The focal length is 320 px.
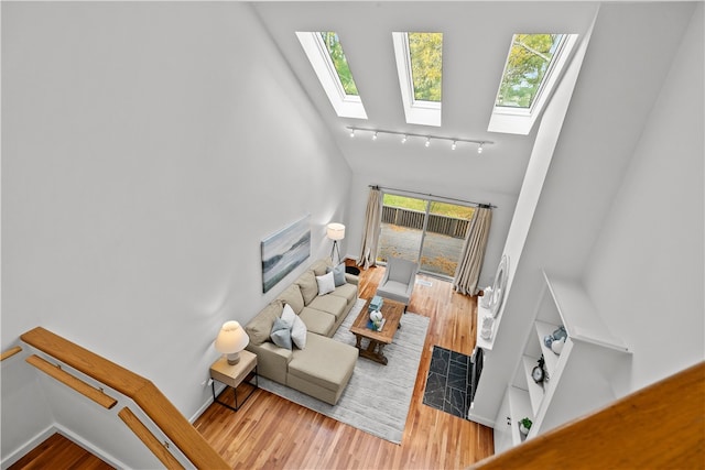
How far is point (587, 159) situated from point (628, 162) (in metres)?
0.23

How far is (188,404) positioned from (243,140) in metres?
2.78

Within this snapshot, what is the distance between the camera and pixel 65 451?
1.58 meters

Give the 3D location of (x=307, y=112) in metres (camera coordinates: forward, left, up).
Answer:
(4.33, 0.61, 1.68)

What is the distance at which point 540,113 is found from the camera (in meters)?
3.57

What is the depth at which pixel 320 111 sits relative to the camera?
459 cm

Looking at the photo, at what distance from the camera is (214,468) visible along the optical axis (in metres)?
0.95

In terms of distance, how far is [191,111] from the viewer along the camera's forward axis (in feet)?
8.55

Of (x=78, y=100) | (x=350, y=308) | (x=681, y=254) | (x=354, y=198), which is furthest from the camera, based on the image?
(x=354, y=198)

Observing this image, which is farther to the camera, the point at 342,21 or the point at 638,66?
the point at 342,21

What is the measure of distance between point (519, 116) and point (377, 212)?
3445 mm

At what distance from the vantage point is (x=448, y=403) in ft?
12.7

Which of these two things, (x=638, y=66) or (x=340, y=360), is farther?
(x=340, y=360)

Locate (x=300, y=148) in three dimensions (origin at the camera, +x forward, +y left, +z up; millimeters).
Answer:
(4395, 728, 1210)

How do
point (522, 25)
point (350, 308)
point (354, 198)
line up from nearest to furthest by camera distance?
point (522, 25)
point (350, 308)
point (354, 198)

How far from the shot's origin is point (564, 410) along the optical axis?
211 centimetres

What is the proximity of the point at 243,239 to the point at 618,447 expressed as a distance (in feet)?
12.0

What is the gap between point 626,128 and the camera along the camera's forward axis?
212 centimetres

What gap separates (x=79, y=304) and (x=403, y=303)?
4.40 metres

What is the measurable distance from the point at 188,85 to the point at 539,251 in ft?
10.4

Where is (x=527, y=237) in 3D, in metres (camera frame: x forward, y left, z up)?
(2.64, -1.46, -0.02)

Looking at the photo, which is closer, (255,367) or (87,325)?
(87,325)

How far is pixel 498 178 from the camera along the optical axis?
207 inches
